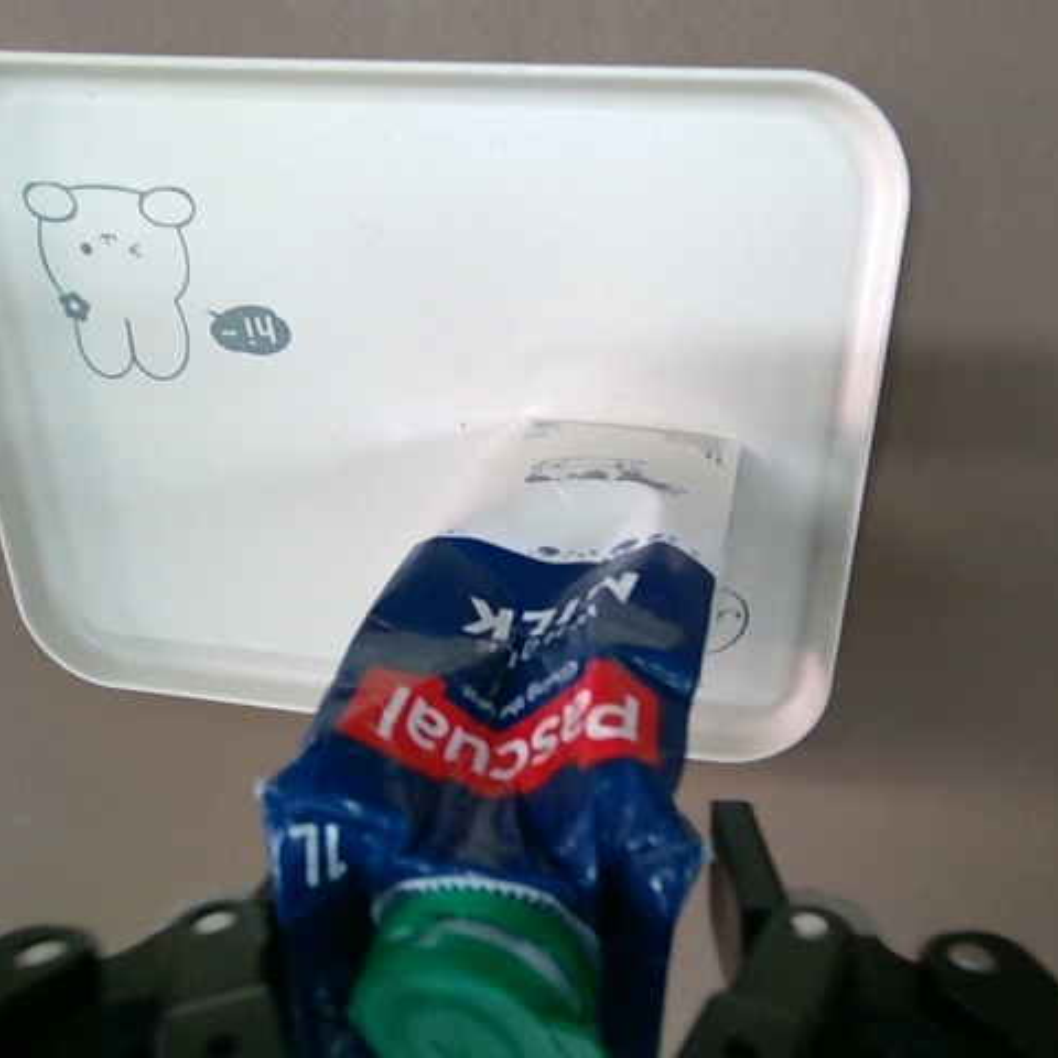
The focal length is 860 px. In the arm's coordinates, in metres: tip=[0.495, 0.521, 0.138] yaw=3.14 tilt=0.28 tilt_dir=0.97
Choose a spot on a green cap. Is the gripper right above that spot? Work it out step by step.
Green cap: at (474, 975)
Going straight down, the gripper lands at: (629, 568)
Offset right in the image ≈ 0.005 m (measured in the arm's xy plane; from this camera angle, the point appears left of the landing spot)
Offset up in the image ≈ 0.028 m (measured in the arm's xy plane; from this camera angle, the point appears below the landing spot)
Image right, in the arm's axes = (cos(yaw), sin(yaw)) = (cos(3.14), sin(3.14)) = (-1.000, 0.002)
Image up, in the arm's axes = (-sin(yaw), cos(yaw)) = (-0.002, -1.000)
Move = offset right × image right + offset up × image up = 0.005 × (-1.000, 0.002) + 0.028 × (-0.002, -1.000) = (-0.005, -0.028) m
Target = tip + move = (0.495, 0.521) + (-0.005, -0.028) = (0.490, 0.493) m
Length of the move = √((-0.005)² + (-0.028)²) = 0.028 m
Lined up (within 0.02 m)? 0.028 ≥ 0.02, so no
